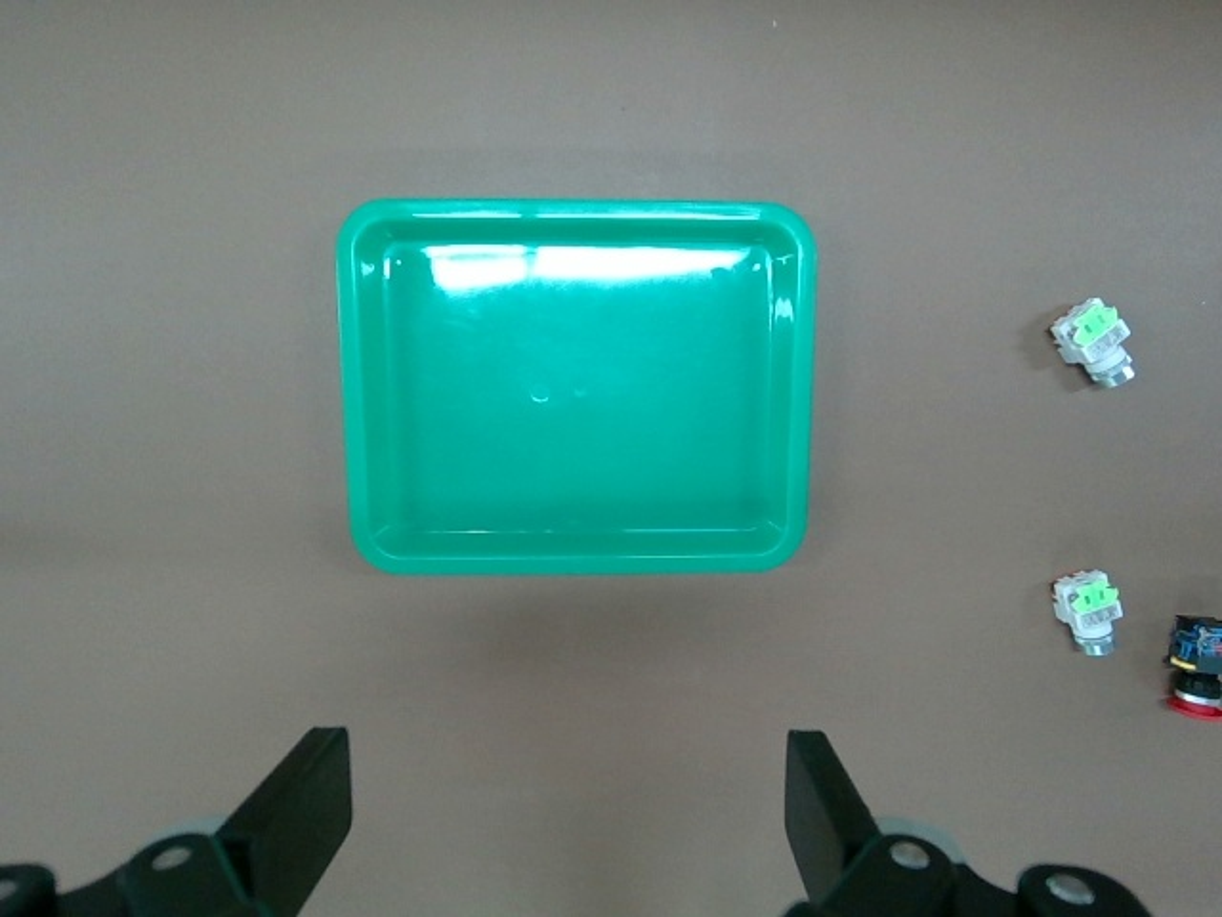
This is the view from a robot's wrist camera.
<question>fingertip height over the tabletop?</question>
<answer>40.6 centimeters.</answer>
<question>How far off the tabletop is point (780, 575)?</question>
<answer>0.0 centimeters.</answer>
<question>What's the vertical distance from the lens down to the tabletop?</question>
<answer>55.6 centimeters.</answer>
